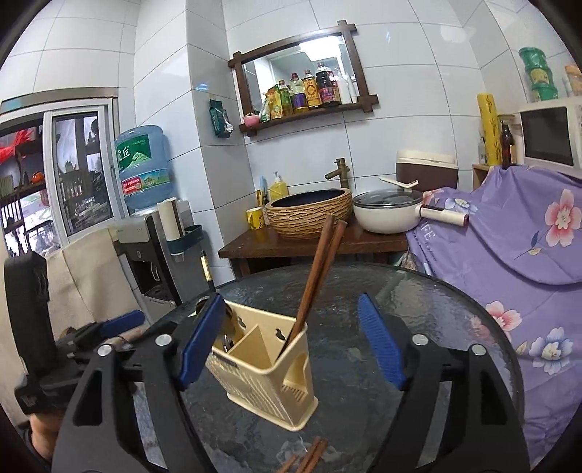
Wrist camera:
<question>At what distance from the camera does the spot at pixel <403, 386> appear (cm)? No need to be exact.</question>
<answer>About 6 cm.</answer>
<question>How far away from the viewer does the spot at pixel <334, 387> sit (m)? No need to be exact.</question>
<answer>About 0.27 m.</answer>
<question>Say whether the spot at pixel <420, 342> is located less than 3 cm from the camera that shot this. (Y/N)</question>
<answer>N.</answer>
